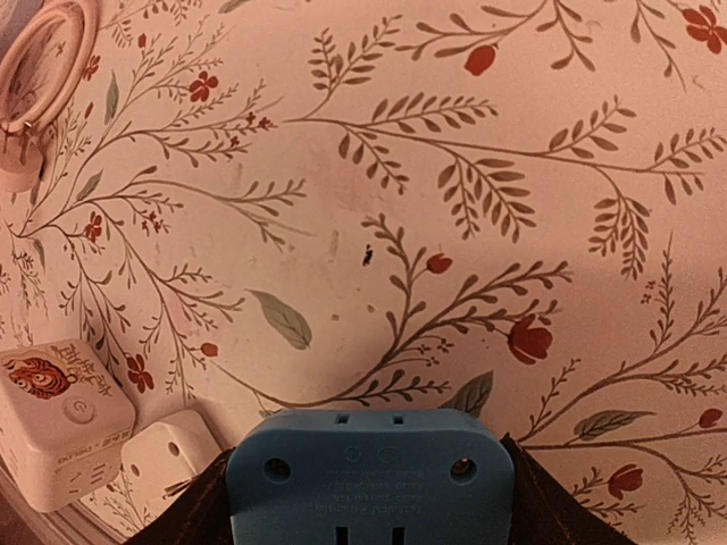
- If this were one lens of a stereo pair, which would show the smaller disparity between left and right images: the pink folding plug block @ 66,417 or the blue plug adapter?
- The pink folding plug block
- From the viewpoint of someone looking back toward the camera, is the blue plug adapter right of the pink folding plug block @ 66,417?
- No
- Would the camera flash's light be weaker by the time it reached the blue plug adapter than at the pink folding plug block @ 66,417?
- No
